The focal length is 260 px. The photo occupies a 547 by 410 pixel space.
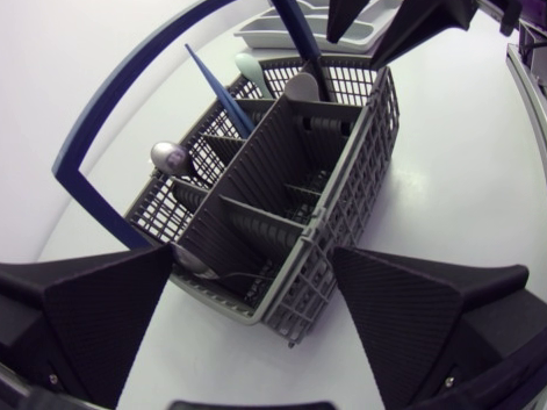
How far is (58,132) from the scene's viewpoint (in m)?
0.480

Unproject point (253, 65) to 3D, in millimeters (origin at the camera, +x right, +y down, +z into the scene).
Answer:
(-19, -146, 249)

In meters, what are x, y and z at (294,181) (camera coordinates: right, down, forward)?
(0.019, -0.021, 0.242)

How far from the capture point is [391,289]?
0.216 ft

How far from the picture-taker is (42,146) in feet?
1.472

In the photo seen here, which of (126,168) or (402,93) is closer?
(402,93)

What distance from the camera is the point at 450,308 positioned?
43 millimetres

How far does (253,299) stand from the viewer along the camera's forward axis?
228mm

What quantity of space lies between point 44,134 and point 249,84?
567 mm

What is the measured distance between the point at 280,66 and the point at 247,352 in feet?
0.928

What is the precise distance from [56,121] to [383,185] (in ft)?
2.334

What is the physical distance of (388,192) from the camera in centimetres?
25.2

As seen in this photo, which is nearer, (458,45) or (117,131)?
(458,45)

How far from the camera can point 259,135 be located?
191 mm

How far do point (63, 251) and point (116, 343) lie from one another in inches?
21.45

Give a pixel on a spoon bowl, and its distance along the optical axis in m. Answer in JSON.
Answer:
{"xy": [166, 155], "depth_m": 0.205}

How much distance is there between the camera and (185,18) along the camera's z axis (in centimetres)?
10.7

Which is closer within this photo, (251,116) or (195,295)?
(195,295)
